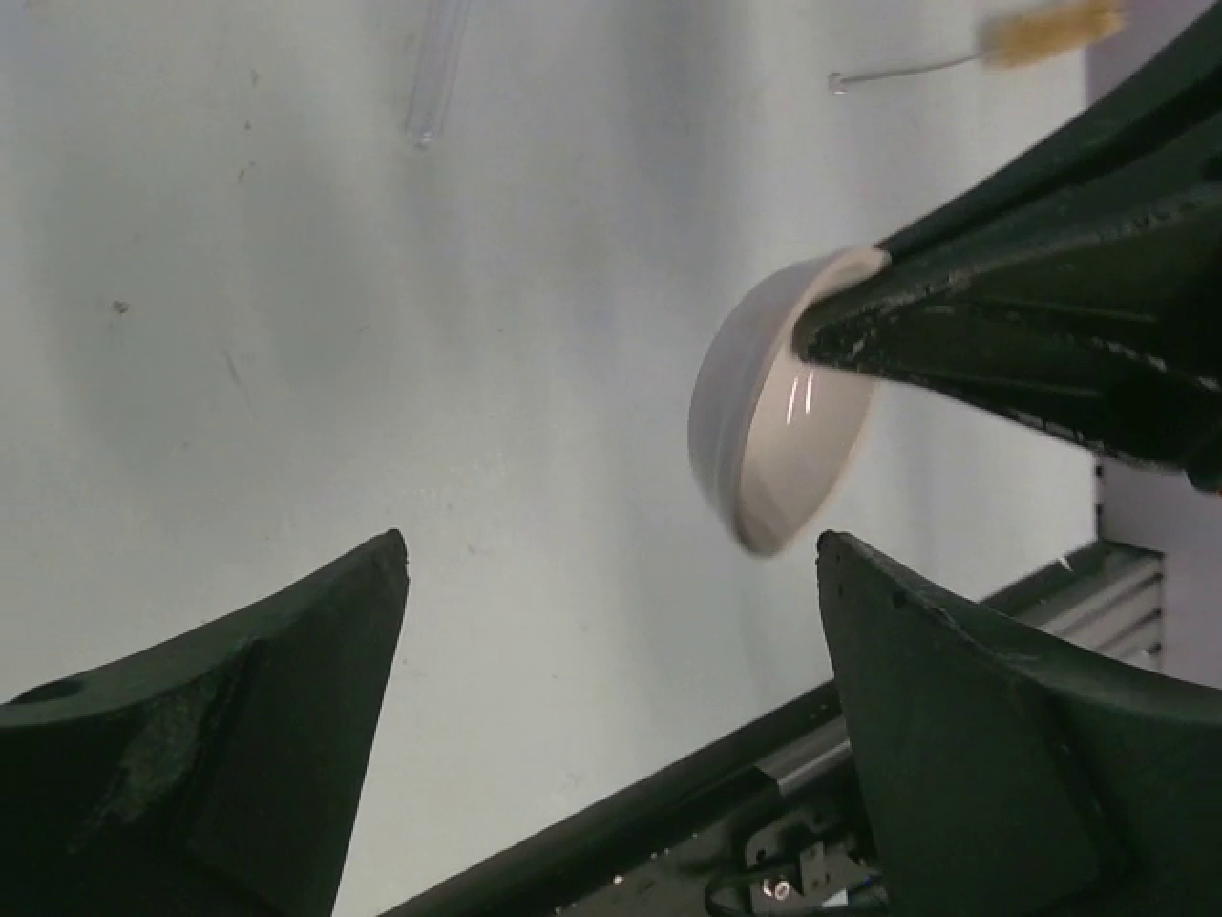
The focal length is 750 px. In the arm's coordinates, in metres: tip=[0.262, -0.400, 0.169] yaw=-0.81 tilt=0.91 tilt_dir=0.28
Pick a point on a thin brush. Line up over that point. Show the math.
Thin brush: pixel (1024, 39)
Going straight down, the gripper lands at: (405, 476)
Offset right in the image: about 0.338 m
Offset up in the image: about 0.221 m
Image right, in the arm's axes = (cos(yaw), sin(yaw)) = (cos(-0.81), sin(-0.81)) = (0.689, -0.724)
Image up, in the arm's axes = (-sin(yaw), cos(yaw)) = (0.724, 0.689)
Move = offset right * image right + offset up * image up = 0.338 * (0.689, -0.724) + 0.221 * (0.724, 0.689) = (0.393, -0.092) m
Target = tip + move = (0.262, -0.400) + (0.393, -0.092) = (0.655, -0.492) m
Distance to move = sqrt(0.393^2 + (-0.092)^2) = 0.404 m
Lined up to begin with (within 0.02 m)? 0.404 >= 0.02, so no
